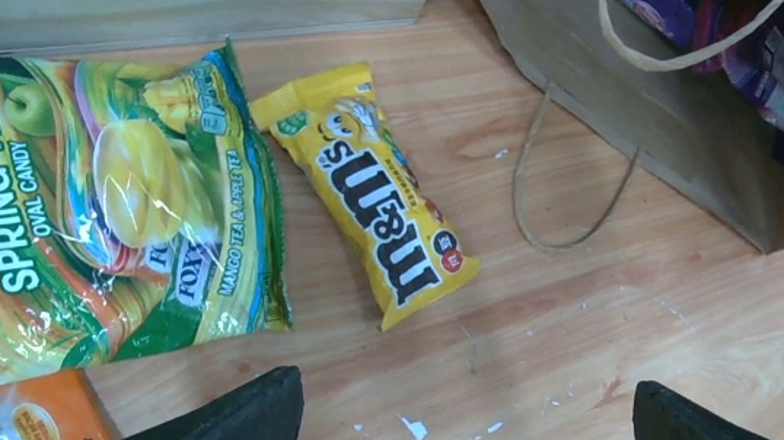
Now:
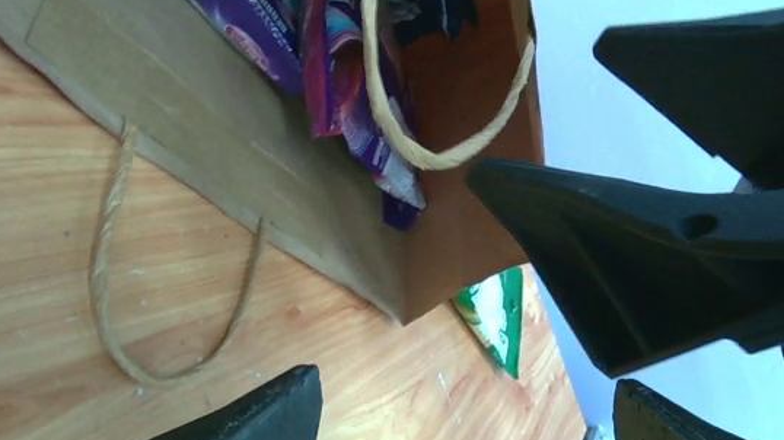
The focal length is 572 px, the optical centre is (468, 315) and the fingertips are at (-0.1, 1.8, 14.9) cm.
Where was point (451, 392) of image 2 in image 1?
out of view
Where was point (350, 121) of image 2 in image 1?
[732, 57]
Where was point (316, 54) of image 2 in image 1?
[707, 6]
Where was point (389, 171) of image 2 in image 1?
[774, 103]
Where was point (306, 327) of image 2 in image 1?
[705, 268]
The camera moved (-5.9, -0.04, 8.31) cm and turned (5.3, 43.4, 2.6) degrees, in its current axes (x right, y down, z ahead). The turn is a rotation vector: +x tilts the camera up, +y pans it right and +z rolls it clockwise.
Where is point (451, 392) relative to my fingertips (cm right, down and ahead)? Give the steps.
In image 1: out of view, so can't triangulate
Depth by eye ≈ 41.1 cm
Right of the camera = (x - centre x) · depth / focal length = (451 - 468) · 41.1 / 572 = -1.2 cm
Down from the camera = (y - centre y) · depth / focal length = (392 - 315) · 41.1 / 572 = 5.5 cm
Offset = (right, down, depth) - fingertips = (-1.2, 5.5, 41.1) - (-0.1, 1.8, 14.9) = (-1.1, 3.7, 26.2) cm
Is that point where the fingertips would close? no
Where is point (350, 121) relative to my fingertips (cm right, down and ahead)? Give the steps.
In image 1: (732, 57)
Lens distortion: too large to triangulate
Depth by eye ≈ 29.9 cm
Right of the camera = (x - centre x) · depth / focal length = (350 - 468) · 29.9 / 572 = -6.2 cm
Down from the camera = (y - centre y) · depth / focal length = (121 - 315) · 29.9 / 572 = -10.1 cm
Offset = (right, down, depth) - fingertips = (-6.2, -10.1, 29.9) - (-0.1, 1.8, 14.9) = (-6.1, -11.9, 15.0) cm
Is that point where the fingertips would close? no
